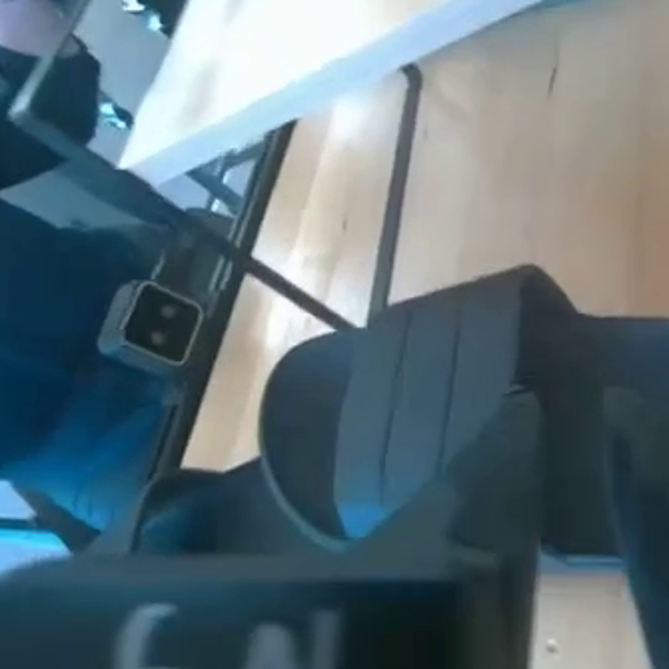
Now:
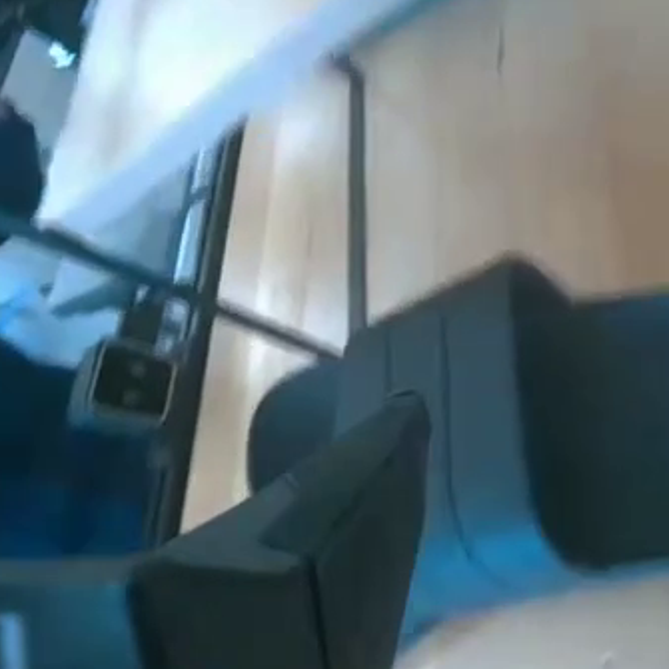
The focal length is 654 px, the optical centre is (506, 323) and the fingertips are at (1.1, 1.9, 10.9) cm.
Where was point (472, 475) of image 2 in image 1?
[461, 451]
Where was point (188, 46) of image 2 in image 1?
[282, 33]
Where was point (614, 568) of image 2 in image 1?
[573, 556]
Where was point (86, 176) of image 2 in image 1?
[169, 133]
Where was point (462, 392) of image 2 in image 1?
[464, 377]
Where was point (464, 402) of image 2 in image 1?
[464, 386]
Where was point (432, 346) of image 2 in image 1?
[446, 333]
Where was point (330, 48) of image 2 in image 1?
[413, 59]
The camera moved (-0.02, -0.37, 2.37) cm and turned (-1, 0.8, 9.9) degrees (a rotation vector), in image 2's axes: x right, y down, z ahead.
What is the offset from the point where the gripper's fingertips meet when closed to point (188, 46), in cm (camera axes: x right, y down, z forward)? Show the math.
Same point in image 1: (282, 33)
Lens distortion: small
Corrected for the turn = (282, 33) rotated by (1, -0.8, -9.9) degrees = (222, 62)
Shift in x = 222 - 188 = 34 px
Pixels from centre = 222 - 506 = -284 px
Depth = (focal length * move right - pixels from centre * move ahead) / shift = (654 * (-0.02) - (-284) * 2.37) / 34 = (-13.08 - (-673.08)) / 34 = 660 / 34 = 19.4 cm
Right of the camera = (x - centre x) * depth / focal length = (188 - 506) * 19.4 / 654 = -9.4 cm
Down from the camera = (y - centre y) * depth / focal length = (46 - 323) * 19.4 / 654 = -8.2 cm
From the fingertips = (right, down, depth) - fingertips = (-9.4, -8.2, 19.4) - (1.1, 1.9, 10.9) = (-10.5, -10.1, 8.5) cm
Would closing now pinch that exact spot? no
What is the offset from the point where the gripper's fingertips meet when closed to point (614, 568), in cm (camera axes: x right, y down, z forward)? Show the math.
Same point in image 1: (573, 556)
Lens distortion: small
Corrected for the turn = (573, 556) rotated by (1, -0.8, -9.9) degrees = (601, 529)
Shift in y = 529 - 568 = -39 px
Pixels from centre = 529 - 323 = 206 px
Depth = (focal length * move down - pixels from centre * move ahead) / shift = (654 * (-0.37) - 206 * 2.37) / (-39) = (-241.98 - 488.22) / (-39) = -730.2 / (-39) = 18.7 cm
Right of the camera = (x - centre x) * depth / focal length = (614 - 506) * 18.7 / 654 = 3.1 cm
Down from the camera = (y - centre y) * depth / focal length = (568 - 323) * 18.7 / 654 = 7.0 cm
From the fingertips = (right, down, depth) - fingertips = (3.1, 7.0, 18.7) - (1.1, 1.9, 10.9) = (2.0, 5.1, 7.8) cm
Would closing now pinch that exact spot? no
